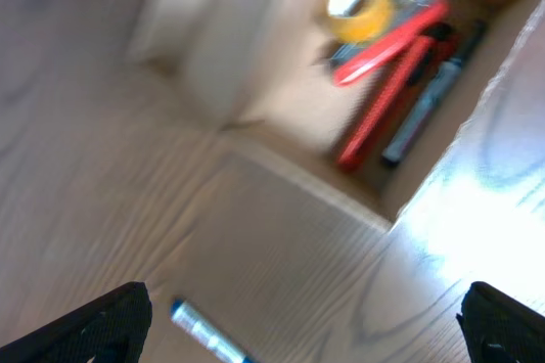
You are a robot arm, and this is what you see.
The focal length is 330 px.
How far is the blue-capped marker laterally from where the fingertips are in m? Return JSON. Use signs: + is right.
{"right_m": -0.126}
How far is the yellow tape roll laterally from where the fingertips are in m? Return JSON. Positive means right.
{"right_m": 0.046}
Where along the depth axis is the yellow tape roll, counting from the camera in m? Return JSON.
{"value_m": 0.263}
